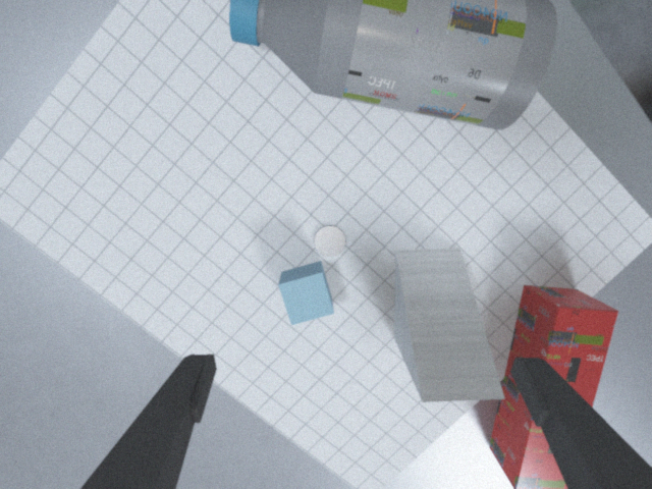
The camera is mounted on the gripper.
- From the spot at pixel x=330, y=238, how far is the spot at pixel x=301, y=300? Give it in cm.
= 5
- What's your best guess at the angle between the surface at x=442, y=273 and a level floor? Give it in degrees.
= 49
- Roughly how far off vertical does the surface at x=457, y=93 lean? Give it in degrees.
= 45
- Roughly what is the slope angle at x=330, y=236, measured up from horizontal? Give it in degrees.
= 0
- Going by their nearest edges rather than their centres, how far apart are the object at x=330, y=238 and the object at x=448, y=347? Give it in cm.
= 3
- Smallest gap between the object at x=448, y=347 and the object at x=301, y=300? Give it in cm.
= 4
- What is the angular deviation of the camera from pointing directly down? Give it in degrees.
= 13
